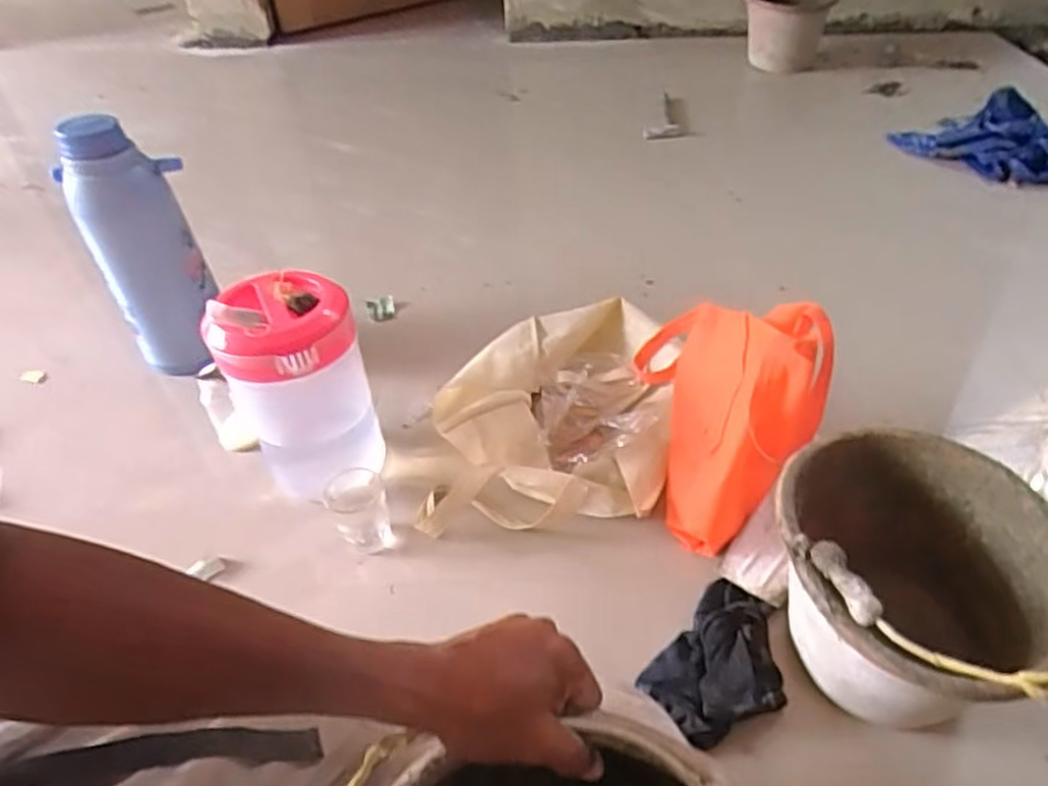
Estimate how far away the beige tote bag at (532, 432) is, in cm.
101.0
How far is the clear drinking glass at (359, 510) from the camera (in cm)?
88.7
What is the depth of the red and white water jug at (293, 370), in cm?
89.8
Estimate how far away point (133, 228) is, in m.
0.992
